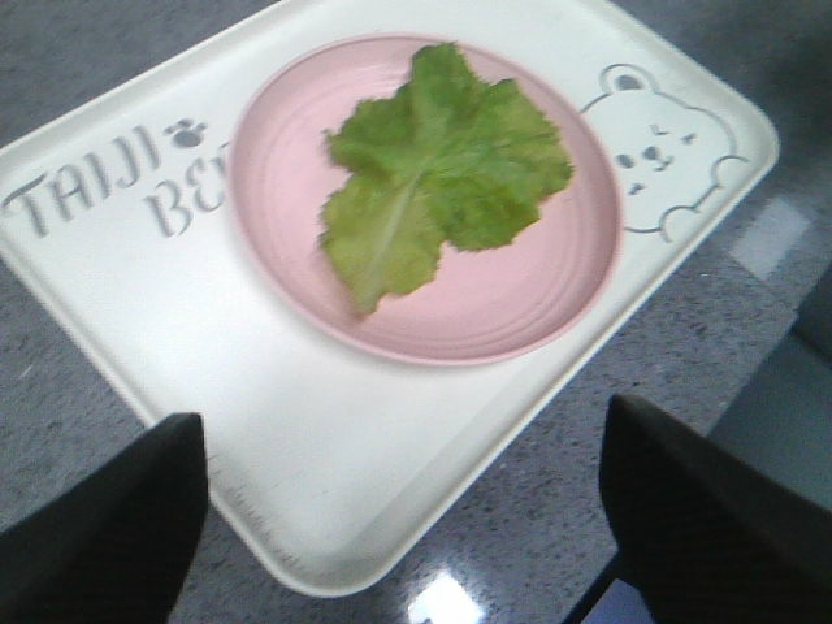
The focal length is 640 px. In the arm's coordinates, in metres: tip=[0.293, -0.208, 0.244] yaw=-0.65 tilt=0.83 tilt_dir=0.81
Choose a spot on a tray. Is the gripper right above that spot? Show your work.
Tray: at (342, 447)
Going straight down, the gripper lands at: (341, 526)
Offset right in the picture ≈ -0.001 m
Offset up in the picture ≈ 0.032 m
Picture right, in the arm's axes = (cos(yaw), sin(yaw)) = (cos(-0.65), sin(-0.65)) = (0.796, -0.605)
Picture up, in the arm's axes = (-sin(yaw), cos(yaw)) = (0.605, 0.796)
Move = offset right × picture right + offset up × picture up = -0.001 × (0.796, -0.605) + 0.032 × (0.605, 0.796) = (0.019, 0.026) m
Goal = tip + move = (0.293, -0.208) + (0.019, 0.026) = (0.312, -0.182) m
Length of the move = √(0.019² + 0.026²) = 0.032 m
Lined up (within 0.02 m)? 0.032 ≥ 0.02, so no
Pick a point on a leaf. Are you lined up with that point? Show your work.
Leaf: at (455, 159)
Going straight down, the gripper lands at: (341, 526)
Offset right in the picture ≈ 0.049 m
Offset up in the picture ≈ 0.174 m
Picture right, in the arm's axes = (cos(yaw), sin(yaw)) = (cos(-0.65), sin(-0.65)) = (0.796, -0.605)
Picture up, in the arm's axes = (-sin(yaw), cos(yaw)) = (0.605, 0.796)
Move = offset right × picture right + offset up × picture up = 0.049 × (0.796, -0.605) + 0.174 × (0.605, 0.796) = (0.144, 0.109) m
Goal = tip + move = (0.293, -0.208) + (0.144, 0.109) = (0.437, -0.099) m
Length of the move = √(0.144² + 0.109²) = 0.181 m
Lined up (within 0.02 m)? 0.181 ≥ 0.02, so no
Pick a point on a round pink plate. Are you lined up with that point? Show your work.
Round pink plate: at (501, 302)
Going straight down, the gripper lands at: (341, 526)
Offset right in the picture ≈ 0.075 m
Offset up in the picture ≈ 0.106 m
Picture right, in the arm's axes = (cos(yaw), sin(yaw)) = (cos(-0.65), sin(-0.65)) = (0.796, -0.605)
Picture up, in the arm's axes = (-sin(yaw), cos(yaw)) = (0.605, 0.796)
Move = offset right × picture right + offset up × picture up = 0.075 × (0.796, -0.605) + 0.106 × (0.605, 0.796) = (0.124, 0.039) m
Goal = tip + move = (0.293, -0.208) + (0.124, 0.039) = (0.417, -0.169) m
Length of the move = √(0.124² + 0.039²) = 0.130 m
Lined up (within 0.02 m)? 0.130 ≥ 0.02, so no
